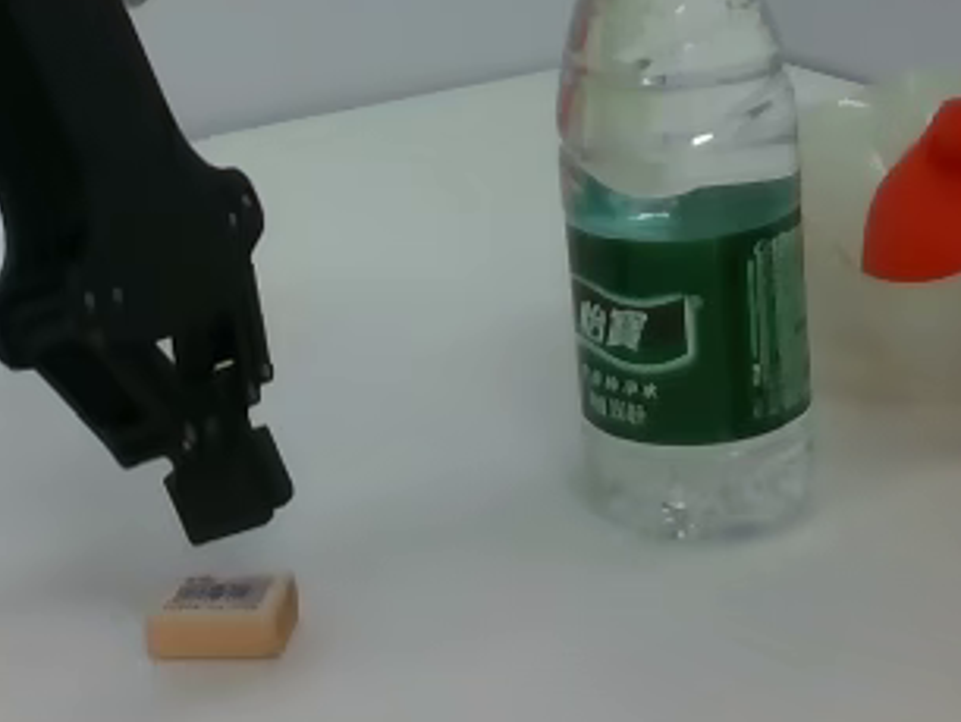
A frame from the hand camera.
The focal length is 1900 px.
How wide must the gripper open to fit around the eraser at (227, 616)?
2.0 centimetres
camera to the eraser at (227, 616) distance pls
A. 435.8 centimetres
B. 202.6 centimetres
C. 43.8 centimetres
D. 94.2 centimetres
C. 43.8 centimetres
